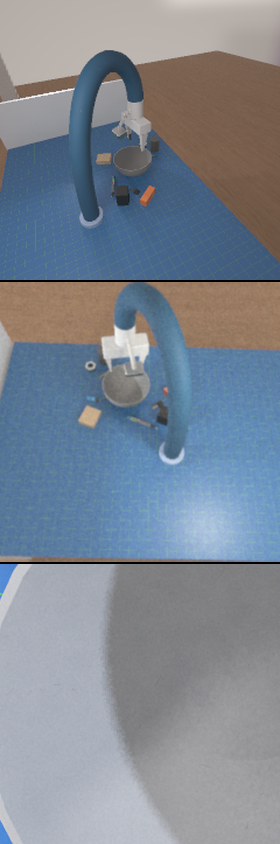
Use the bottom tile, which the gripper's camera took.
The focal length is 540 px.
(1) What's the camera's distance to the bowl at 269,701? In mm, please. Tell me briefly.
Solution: Somewhere near 232 mm.
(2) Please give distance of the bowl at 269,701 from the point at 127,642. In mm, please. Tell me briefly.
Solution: I get 67 mm.
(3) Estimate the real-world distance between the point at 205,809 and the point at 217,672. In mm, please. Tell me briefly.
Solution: roughly 61 mm
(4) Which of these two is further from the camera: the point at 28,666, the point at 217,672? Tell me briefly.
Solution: I think the point at 217,672.
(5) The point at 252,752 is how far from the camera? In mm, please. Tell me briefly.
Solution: About 239 mm.
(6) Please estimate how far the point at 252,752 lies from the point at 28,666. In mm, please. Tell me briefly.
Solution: Approximately 107 mm.
